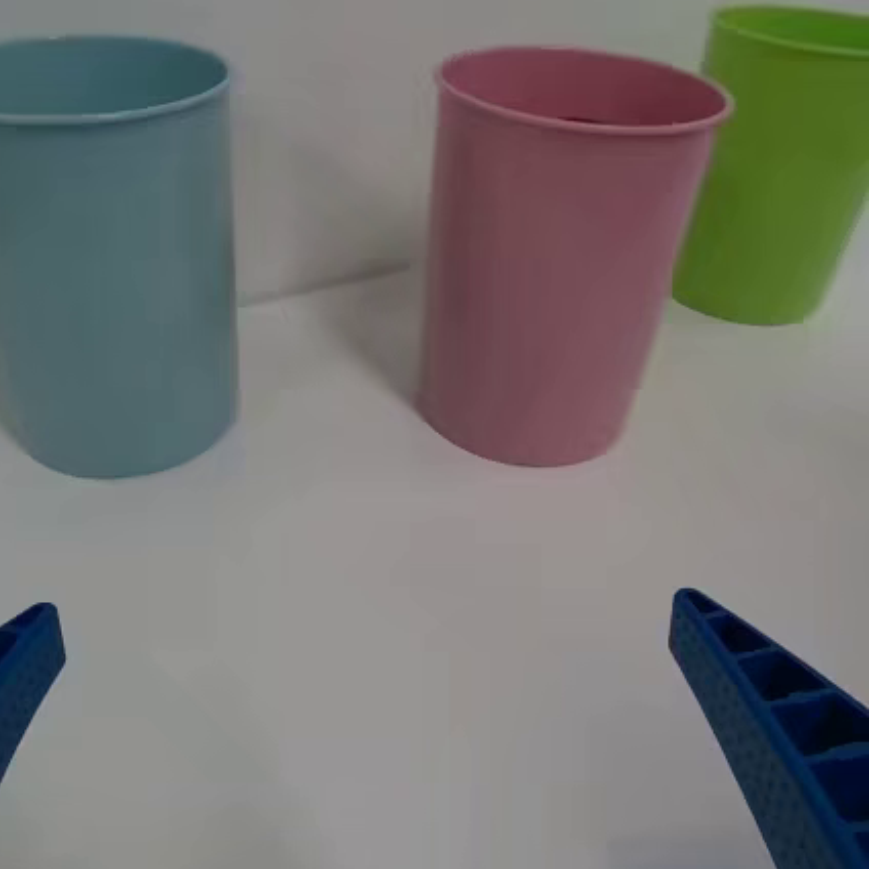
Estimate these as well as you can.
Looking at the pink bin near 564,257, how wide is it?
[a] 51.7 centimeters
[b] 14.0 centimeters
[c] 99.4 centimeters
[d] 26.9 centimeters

[b]

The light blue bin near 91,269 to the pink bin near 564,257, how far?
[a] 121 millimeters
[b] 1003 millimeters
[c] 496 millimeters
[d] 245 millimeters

[d]

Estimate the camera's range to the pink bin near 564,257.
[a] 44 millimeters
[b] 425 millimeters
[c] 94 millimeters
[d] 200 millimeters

[b]

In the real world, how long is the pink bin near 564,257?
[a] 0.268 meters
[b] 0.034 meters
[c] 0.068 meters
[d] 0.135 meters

[a]

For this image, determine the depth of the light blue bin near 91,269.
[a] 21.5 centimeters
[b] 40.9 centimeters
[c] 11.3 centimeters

[b]

